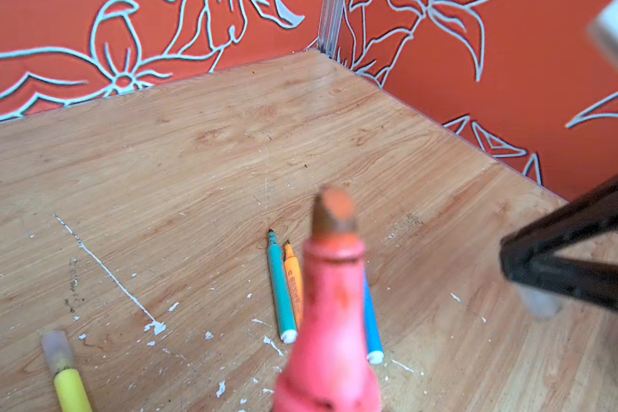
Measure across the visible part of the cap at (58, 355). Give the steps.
True size ~ 3.3 cm
Edge pixels: (50, 330), (63, 369)
Apparent size = sqrt((63 - 50)**2 + (369 - 330)**2) = 41 px
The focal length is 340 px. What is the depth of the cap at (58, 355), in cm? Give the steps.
Distance from the camera = focal length * true size / apparent size = 340 * 3.3 / 41 = 27.4 cm
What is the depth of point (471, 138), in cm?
66.3
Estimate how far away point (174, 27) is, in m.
0.551
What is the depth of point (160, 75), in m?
0.577
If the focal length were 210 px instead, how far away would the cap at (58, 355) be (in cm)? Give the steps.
Distance from the camera = focal length * true size / apparent size = 210 * 3.3 / 41 = 16.9 cm
